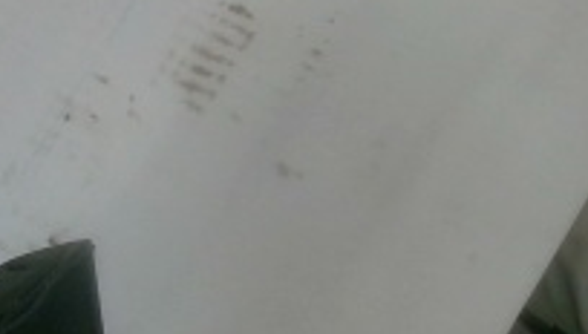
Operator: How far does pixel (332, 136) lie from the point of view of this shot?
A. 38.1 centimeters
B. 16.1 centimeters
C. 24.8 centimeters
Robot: A
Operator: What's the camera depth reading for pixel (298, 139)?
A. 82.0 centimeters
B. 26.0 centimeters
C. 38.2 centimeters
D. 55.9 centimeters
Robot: C
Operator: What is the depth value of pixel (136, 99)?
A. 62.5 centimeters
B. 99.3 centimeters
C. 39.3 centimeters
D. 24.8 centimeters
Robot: C
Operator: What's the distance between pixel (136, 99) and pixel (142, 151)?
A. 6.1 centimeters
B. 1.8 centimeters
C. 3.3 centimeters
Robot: C
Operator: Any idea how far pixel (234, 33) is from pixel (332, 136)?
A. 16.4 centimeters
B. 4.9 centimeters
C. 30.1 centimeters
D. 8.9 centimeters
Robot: D
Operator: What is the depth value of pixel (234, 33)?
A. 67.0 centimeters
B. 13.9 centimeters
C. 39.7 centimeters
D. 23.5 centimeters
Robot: C
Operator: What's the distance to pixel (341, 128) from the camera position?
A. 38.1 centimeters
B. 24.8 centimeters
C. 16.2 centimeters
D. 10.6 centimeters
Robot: A
